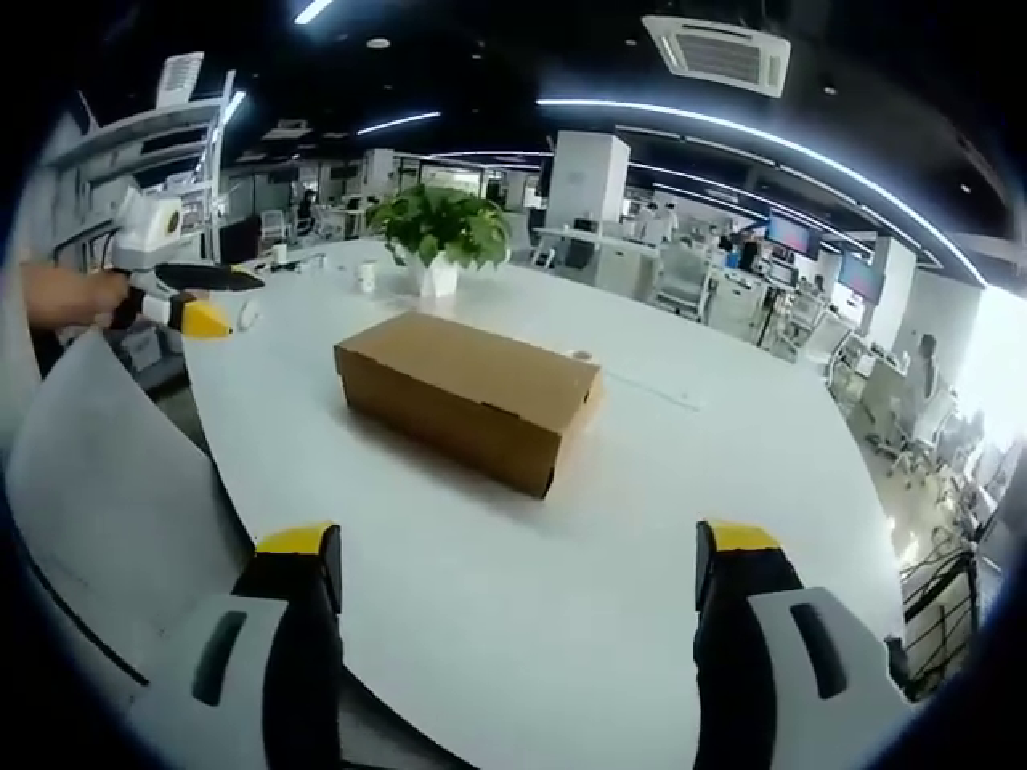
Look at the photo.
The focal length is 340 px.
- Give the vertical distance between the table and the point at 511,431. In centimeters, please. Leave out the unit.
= 7.4
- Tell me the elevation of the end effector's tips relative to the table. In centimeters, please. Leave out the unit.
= 15.9
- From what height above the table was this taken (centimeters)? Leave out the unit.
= 26.9
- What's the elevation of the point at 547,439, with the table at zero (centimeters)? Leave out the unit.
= 8.1
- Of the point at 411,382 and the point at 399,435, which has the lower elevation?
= point at 399,435
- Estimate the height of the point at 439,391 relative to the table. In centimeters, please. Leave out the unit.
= 8.8
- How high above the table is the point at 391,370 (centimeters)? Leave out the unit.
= 8.8
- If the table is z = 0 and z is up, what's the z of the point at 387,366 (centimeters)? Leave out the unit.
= 9.1
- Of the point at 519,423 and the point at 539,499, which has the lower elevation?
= point at 539,499
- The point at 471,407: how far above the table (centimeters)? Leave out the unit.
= 8.4
